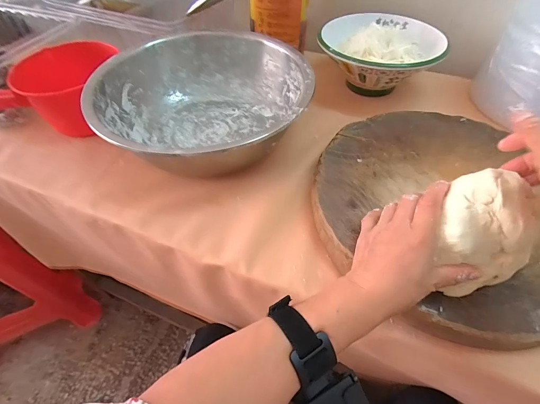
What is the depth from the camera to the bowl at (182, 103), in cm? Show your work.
Edge pixels: (79, 101), (311, 100)
Physical size across the view ≈ 38.6 cm
Size in pixels = √((311 - 79)² + (101 - 100)²) = 232 px
Focal length ≈ 300 px
Distance = focal length · physical size / size in pixels = 300 · 38.6 / 232 = 49.9 cm
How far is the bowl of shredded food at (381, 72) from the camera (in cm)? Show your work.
Edge pixels: (318, 44), (448, 44)
Physical size across the view ≈ 26.3 cm
Size in pixels = 448 - 318 = 130 px
Distance = focal length · physical size / size in pixels = 300 · 26.3 / 130 = 60.7 cm
